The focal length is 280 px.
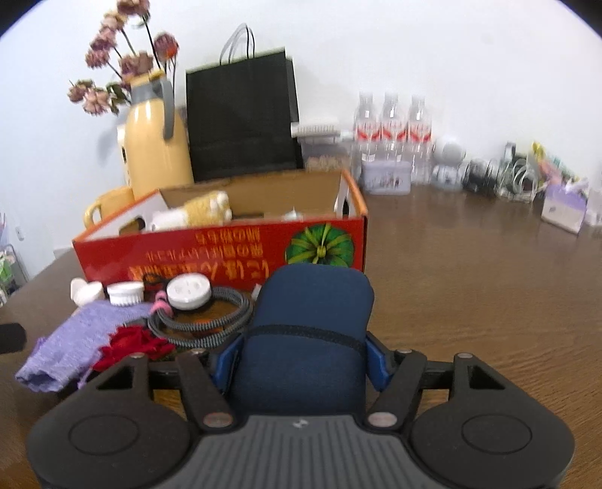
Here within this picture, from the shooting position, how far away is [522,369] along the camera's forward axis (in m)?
0.146

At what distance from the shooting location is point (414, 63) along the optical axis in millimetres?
503

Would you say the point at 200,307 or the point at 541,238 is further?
the point at 541,238

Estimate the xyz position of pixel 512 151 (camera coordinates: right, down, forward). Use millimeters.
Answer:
(555, -317, 530)

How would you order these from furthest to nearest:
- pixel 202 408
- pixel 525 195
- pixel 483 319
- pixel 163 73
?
pixel 525 195
pixel 163 73
pixel 483 319
pixel 202 408

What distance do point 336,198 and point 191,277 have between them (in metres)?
0.274

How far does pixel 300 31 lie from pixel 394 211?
1.693 feet

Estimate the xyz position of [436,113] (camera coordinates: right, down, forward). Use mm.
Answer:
(337, -394, 560)

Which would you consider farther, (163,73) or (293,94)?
(293,94)

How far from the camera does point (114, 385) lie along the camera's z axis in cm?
6.7

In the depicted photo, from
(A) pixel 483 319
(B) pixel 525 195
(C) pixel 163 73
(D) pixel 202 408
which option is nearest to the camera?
(D) pixel 202 408

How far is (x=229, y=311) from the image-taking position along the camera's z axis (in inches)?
9.27

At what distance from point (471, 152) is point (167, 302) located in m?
0.752

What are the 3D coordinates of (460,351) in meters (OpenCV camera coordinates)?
(0.116, 0.058, 0.175)

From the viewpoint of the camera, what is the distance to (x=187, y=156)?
515 mm

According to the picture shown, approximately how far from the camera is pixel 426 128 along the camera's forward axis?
0.540m

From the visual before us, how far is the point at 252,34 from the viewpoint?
19.90 inches

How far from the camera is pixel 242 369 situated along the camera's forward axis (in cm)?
11.1

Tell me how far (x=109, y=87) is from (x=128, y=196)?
33.3 cm

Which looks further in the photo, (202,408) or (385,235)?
(385,235)

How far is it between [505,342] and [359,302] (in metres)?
0.141

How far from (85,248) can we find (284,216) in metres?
0.301

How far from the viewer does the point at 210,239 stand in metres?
0.233
